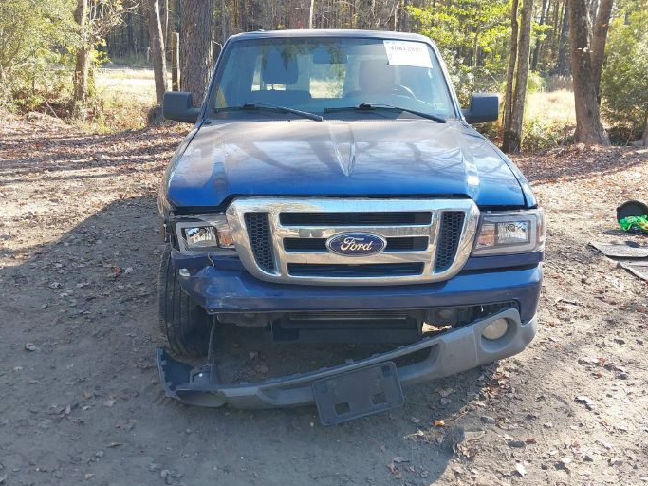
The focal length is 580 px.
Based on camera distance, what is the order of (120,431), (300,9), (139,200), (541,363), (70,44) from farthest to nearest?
(70,44) → (300,9) → (139,200) → (541,363) → (120,431)

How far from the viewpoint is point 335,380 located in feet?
9.37

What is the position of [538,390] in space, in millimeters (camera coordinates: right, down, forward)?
(1271, 874, 3445)

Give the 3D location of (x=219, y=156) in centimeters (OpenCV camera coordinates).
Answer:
(-58, -48, 320)

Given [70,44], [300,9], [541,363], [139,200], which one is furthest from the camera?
[70,44]

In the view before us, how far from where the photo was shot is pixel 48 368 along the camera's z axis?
3.57 m

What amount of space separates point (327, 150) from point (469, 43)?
59.6 feet

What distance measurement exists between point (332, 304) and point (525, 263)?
40.5 inches

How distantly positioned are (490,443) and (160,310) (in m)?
1.90

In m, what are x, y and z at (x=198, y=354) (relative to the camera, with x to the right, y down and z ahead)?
(-0.73, 0.65, 3.39)

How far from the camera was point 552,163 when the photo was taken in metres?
11.6

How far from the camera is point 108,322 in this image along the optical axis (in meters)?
4.17

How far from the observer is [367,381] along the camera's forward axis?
2866 millimetres

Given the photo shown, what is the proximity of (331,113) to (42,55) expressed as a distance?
13.3 meters

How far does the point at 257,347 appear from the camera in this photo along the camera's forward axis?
12.5 ft

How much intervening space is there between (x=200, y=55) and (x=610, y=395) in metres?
10.6

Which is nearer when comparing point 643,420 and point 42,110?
point 643,420

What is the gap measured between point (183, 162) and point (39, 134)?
10.9m

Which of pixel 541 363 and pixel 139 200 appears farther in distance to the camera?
pixel 139 200

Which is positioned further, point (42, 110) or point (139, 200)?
point (42, 110)

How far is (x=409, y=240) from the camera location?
9.25 feet

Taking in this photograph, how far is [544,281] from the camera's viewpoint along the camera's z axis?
5074mm

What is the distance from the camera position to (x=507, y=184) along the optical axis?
299 cm
